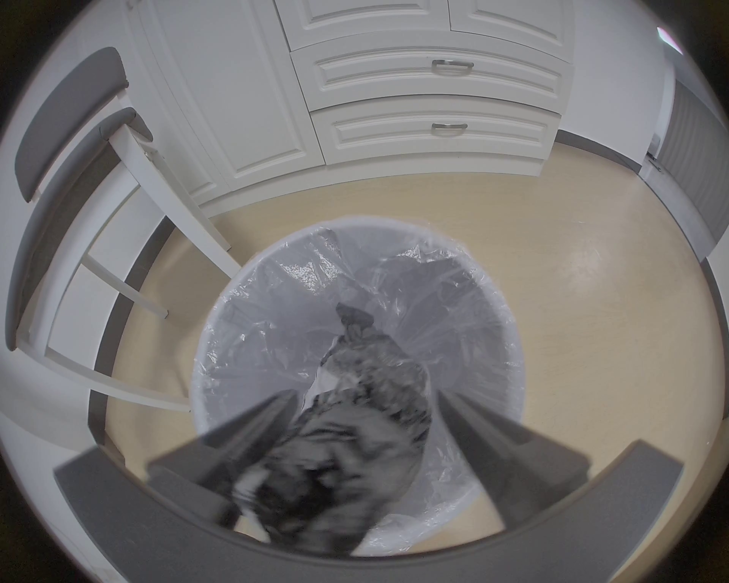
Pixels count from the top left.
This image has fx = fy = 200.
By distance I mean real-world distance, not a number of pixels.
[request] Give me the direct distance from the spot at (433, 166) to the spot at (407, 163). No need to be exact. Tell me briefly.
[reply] Approximately 0.09 m.
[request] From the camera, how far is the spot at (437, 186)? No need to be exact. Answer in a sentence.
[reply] It's 0.56 m away.
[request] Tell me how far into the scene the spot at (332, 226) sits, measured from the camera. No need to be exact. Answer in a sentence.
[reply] The spot at (332, 226) sits about 0.17 m away.
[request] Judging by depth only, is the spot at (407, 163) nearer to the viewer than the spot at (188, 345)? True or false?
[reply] false
